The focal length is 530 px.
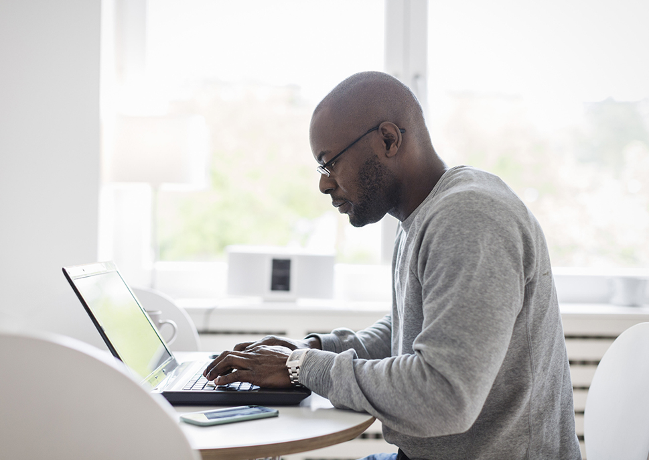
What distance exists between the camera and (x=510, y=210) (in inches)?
35.3

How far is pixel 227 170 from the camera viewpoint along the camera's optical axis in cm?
248

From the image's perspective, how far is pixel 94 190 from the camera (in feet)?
6.78

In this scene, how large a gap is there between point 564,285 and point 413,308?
1.76 m

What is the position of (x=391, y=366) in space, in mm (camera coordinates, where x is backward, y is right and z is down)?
(-878, 111, 226)

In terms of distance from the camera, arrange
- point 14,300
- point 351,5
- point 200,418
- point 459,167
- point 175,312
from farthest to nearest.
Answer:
point 351,5
point 14,300
point 175,312
point 459,167
point 200,418

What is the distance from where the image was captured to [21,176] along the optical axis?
2037mm

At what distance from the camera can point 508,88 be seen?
2535 millimetres

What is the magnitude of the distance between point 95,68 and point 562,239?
221 centimetres

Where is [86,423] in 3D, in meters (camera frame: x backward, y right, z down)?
(-0.58, -0.26, 0.21)

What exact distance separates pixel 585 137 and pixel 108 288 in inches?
90.5

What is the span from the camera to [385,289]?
8.06 ft

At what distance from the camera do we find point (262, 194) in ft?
8.14

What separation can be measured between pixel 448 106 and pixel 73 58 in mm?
1632

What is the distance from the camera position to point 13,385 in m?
0.56

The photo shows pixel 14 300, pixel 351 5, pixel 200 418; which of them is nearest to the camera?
pixel 200 418

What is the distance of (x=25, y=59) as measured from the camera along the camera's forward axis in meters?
2.04

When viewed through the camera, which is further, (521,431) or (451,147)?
(451,147)

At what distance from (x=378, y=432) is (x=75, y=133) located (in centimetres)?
165

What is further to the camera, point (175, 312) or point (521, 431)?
point (175, 312)

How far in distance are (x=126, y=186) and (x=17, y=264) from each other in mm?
514

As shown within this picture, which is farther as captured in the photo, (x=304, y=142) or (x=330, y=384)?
(x=304, y=142)

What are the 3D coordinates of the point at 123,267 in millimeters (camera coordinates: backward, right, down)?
(-2375, -900, 166)
